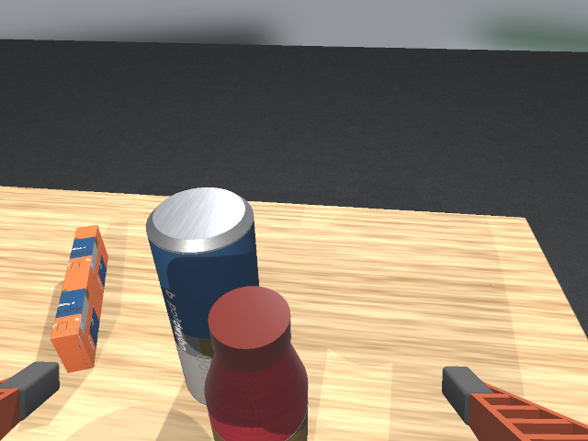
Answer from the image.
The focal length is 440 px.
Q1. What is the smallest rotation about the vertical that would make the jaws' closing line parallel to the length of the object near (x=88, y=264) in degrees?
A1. 76

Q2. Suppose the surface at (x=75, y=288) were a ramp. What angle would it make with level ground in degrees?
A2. 0

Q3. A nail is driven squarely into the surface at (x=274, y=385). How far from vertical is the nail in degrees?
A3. 72

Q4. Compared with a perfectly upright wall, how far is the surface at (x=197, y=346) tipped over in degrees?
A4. 0

